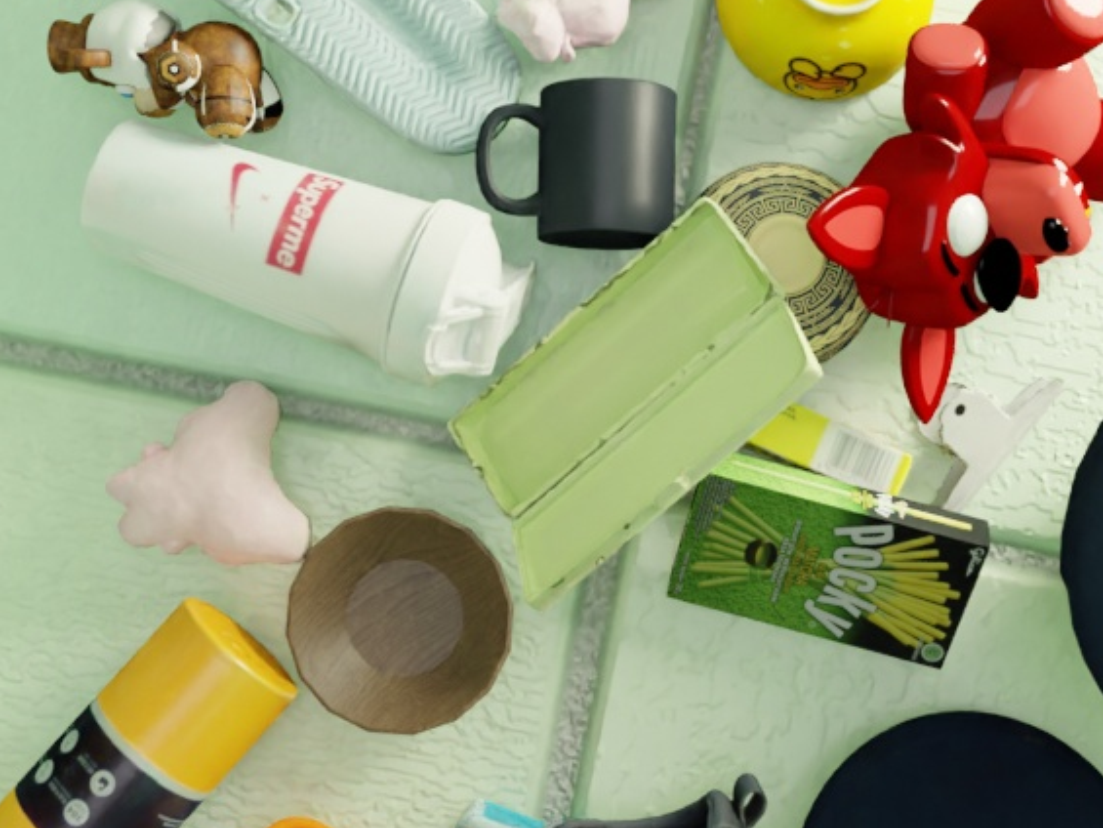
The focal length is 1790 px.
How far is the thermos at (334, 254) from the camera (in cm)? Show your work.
Edge pixels: (82, 202), (522, 311)
Real size parallel to the image plane ≈ 23.1 cm
Size in the image = √((522 − 82)² + (311 − 202)²) = 453 px
Depth = focal length × real size / size in the image = 1790 × 23.1 / 453 = 91.3 cm
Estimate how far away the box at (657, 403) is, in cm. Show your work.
Edge pixels: (501, 512), (774, 280)
Real size parallel to the image plane ≈ 17.8 cm
Size in the image = √((774 − 501)² + (512 − 280)²) = 358 px
Depth = focal length × real size / size in the image = 1790 × 17.8 / 358 = 89.0 cm
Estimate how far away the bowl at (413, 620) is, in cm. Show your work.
Edge pixels: (286, 615), (513, 615)
Real size parallel to the image plane ≈ 11.8 cm
Size in the image = 513 − 286 = 227 px
Depth = focal length × real size / size in the image = 1790 × 11.8 / 227 = 93.0 cm
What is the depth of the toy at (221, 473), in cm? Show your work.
Edge pixels: (118, 521), (310, 521)
Real size parallel to the image plane ≈ 9.9 cm
Size in the image = 310 − 118 = 192 px
Depth = focal length × real size / size in the image = 1790 × 9.9 / 192 = 92.3 cm
